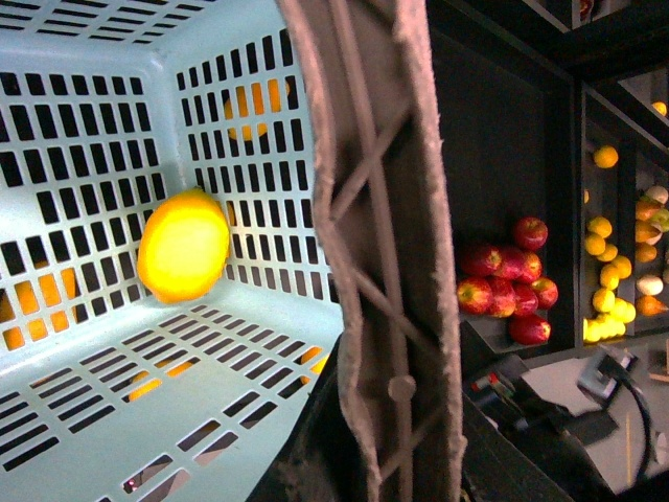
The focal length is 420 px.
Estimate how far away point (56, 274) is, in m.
0.273
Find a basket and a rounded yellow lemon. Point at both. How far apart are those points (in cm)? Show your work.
Basket: at (95, 409), depth ≈ 23.5 cm
Rounded yellow lemon: at (185, 246), depth ≈ 28.3 cm
Offset across the image ≈ 10.0 cm
Depth offset = 28.3 - 23.5 = 4.8 cm
Straight-line distance = sqrt(offset across the image^2 + depth offset^2) = sqrt(10.0^2 + 4.8^2) = 11.1 cm
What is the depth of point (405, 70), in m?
0.063
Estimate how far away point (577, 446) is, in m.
0.233
